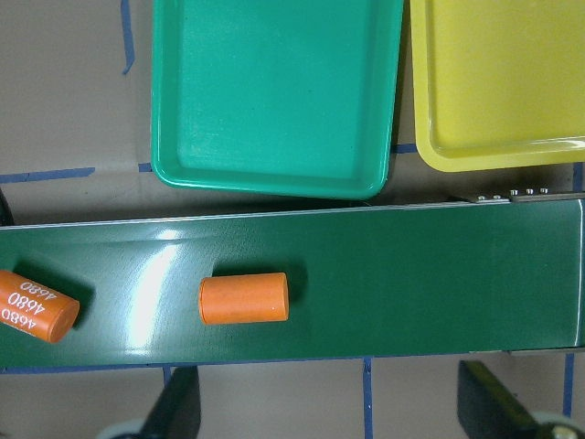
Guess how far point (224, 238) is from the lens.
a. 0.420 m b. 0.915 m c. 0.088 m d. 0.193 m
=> a
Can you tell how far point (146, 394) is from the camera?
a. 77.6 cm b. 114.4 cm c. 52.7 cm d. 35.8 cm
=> c
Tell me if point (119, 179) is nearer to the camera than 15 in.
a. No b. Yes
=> a
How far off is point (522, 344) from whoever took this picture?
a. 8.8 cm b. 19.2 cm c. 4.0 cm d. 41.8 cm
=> d
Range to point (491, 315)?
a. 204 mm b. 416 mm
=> b
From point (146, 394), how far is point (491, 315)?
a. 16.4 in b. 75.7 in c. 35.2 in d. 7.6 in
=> a
